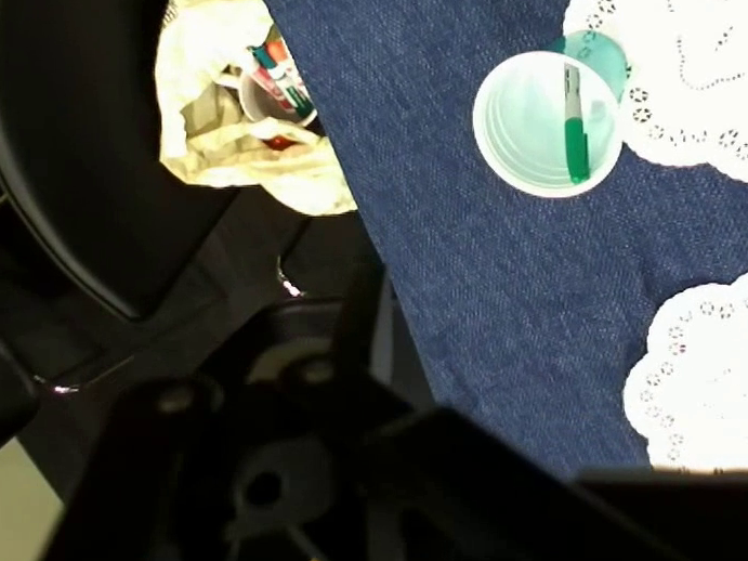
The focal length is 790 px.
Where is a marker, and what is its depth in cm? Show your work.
Pixel: (574, 121)
Edges: (570, 66), (579, 183)
Apparent size = √((579 − 570)² + (183 − 66)²) = 117 px
Physical size ≈ 7.9 cm
Distance = focal length × physical size ÷ apparent size = 790 × 7.9 ÷ 117 = 53.3 cm
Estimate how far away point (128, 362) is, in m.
2.03
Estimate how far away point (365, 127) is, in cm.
67.9
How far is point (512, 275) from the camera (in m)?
0.70
